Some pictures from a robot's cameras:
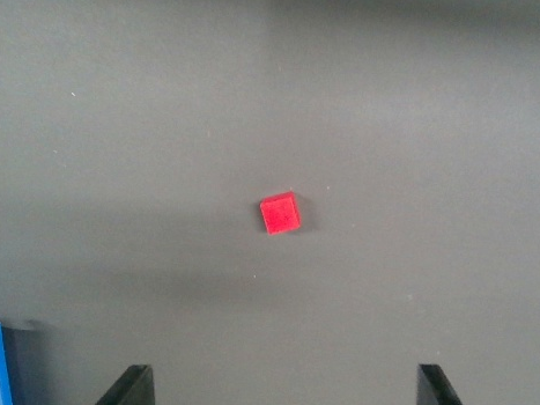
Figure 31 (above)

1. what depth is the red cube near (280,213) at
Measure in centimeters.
approx. 49.4 centimetres
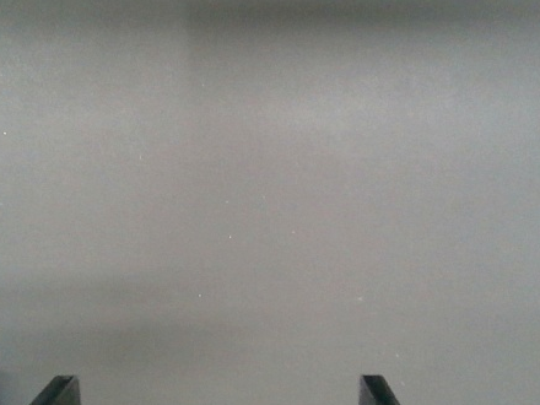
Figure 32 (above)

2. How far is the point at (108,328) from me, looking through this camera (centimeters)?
approx. 55.6 centimetres
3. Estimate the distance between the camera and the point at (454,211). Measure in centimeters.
approx. 56.5 centimetres
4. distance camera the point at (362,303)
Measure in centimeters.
approx. 57.0 centimetres
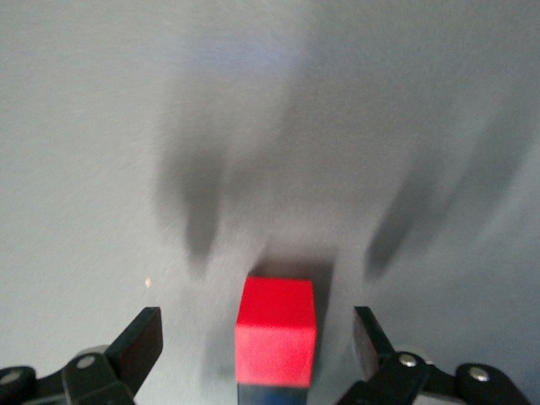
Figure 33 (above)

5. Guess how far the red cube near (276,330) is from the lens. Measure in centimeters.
approx. 13.6 centimetres
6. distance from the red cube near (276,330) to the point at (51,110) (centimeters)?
approx. 13.6 centimetres
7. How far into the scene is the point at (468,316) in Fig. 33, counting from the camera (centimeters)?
approx. 17.8 centimetres
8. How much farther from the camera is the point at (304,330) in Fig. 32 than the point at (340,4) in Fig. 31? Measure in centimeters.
8.9 centimetres
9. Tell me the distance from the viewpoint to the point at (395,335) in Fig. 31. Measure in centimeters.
approx. 53.8 centimetres
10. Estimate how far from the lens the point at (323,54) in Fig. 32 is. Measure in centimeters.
approx. 54.2 centimetres
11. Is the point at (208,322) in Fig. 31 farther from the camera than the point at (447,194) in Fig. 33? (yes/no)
yes
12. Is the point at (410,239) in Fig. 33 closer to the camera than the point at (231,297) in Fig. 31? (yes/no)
yes
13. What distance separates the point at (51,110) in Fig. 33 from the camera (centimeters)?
approx. 14.2 centimetres
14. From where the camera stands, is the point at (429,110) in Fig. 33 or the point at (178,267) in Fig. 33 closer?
the point at (429,110) in Fig. 33
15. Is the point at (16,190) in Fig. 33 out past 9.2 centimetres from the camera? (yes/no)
yes
